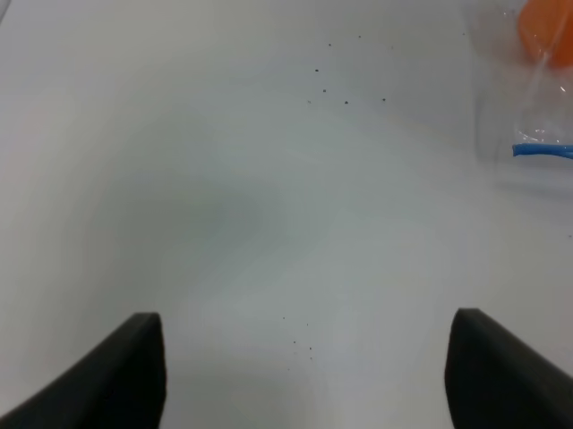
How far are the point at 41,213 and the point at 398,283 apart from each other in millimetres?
249

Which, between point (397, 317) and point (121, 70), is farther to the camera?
point (121, 70)

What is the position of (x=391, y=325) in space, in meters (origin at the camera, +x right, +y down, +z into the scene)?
(0.065, 0.070, 0.335)

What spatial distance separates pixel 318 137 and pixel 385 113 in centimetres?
5.7

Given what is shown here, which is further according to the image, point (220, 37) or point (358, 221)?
point (220, 37)

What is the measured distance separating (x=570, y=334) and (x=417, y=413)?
4.19 inches

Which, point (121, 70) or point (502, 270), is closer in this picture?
point (502, 270)

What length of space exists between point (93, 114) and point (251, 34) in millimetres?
148

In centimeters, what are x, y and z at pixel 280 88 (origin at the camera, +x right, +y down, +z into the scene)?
(-0.4, -9.8, 43.7)

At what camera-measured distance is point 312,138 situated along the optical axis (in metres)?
0.41

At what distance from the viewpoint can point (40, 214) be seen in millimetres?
383

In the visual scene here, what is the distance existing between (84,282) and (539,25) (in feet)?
1.30

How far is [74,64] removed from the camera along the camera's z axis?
0.46m

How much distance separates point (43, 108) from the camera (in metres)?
0.43

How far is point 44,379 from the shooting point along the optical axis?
32.4cm

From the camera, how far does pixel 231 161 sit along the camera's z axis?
40.2 centimetres

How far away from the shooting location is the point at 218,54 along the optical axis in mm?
457

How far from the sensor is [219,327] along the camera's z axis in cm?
33.7

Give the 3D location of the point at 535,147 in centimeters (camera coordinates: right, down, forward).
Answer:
(18.2, -4.6, 40.1)

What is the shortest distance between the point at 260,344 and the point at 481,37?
1.036 feet

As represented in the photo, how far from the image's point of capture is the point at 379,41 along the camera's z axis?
18.14 inches
